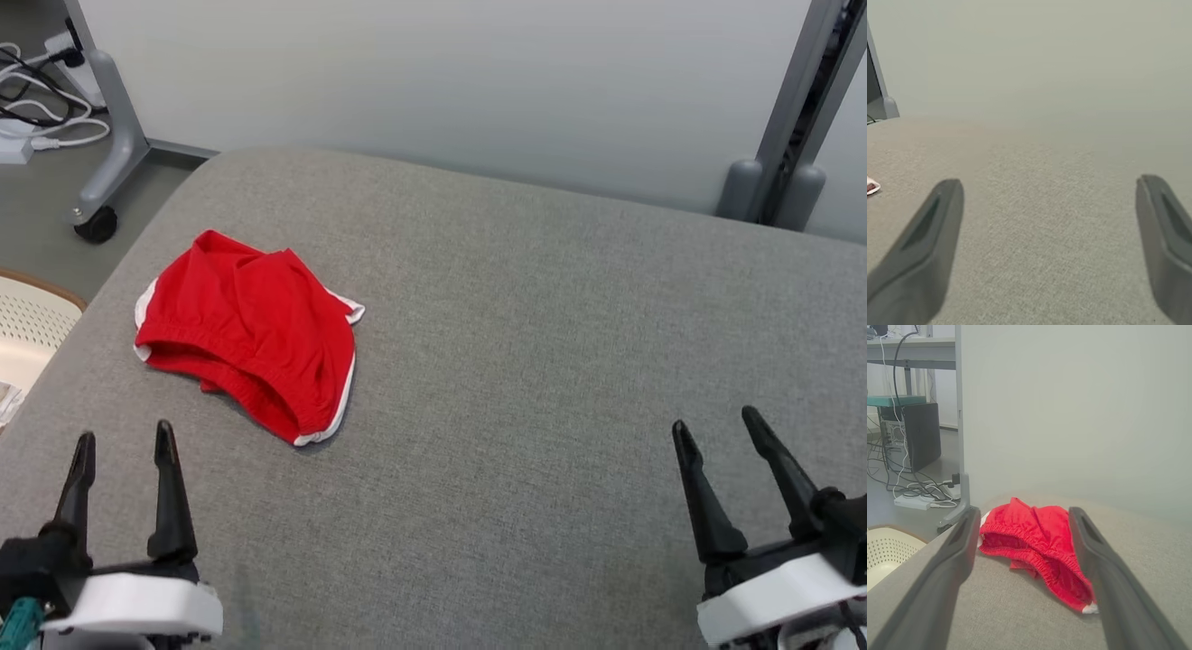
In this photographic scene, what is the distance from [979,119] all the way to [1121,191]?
619mm

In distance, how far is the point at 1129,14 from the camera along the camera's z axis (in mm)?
648

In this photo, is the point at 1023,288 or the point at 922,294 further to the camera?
the point at 1023,288

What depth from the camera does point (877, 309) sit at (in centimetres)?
7.2

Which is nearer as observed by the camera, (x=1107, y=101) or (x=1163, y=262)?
(x=1163, y=262)

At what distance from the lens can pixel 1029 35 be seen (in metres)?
0.77

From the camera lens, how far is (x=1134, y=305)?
0.24 meters

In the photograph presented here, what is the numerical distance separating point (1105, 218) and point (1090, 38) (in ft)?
1.50

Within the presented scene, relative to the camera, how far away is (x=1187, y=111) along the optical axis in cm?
65.8

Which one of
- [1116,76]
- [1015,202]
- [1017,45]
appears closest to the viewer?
[1015,202]

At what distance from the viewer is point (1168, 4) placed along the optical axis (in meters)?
0.61

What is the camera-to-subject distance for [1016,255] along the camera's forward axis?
0.958ft

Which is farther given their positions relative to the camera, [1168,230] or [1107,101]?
[1107,101]

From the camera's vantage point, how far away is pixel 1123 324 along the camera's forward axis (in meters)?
0.23

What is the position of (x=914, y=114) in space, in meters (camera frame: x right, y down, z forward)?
(-0.280, -0.117, 1.059)

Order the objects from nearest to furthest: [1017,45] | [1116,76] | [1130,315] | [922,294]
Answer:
1. [922,294]
2. [1130,315]
3. [1116,76]
4. [1017,45]

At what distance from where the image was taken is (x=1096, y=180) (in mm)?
375

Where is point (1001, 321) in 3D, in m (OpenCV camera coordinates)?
(-0.016, 0.089, 0.245)

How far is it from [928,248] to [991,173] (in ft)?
1.06

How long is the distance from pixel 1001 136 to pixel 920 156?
9.6 centimetres

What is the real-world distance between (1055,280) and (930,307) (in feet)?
0.63

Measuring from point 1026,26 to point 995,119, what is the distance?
0.21m

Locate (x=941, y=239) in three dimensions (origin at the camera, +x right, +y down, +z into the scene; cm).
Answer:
(-1.8, 1.5, 8.8)
